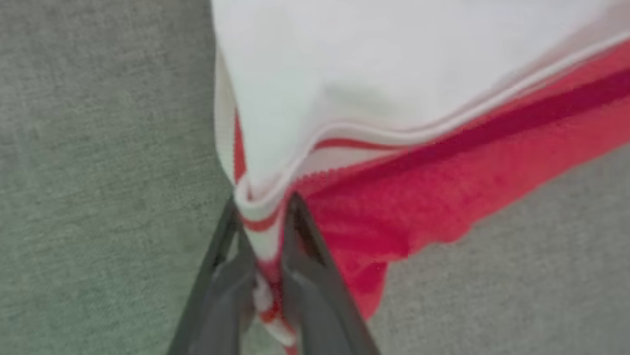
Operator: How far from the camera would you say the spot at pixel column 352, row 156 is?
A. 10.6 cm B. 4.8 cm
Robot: A.
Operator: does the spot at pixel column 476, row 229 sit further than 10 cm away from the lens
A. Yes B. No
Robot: A.
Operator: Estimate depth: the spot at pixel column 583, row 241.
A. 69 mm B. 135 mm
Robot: B.
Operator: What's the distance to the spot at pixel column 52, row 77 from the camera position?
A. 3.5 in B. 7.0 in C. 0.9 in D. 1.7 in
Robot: A.
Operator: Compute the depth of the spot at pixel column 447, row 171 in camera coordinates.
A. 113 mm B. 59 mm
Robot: A.
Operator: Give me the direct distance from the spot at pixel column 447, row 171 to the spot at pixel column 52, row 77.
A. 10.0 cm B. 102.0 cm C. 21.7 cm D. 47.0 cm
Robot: A.
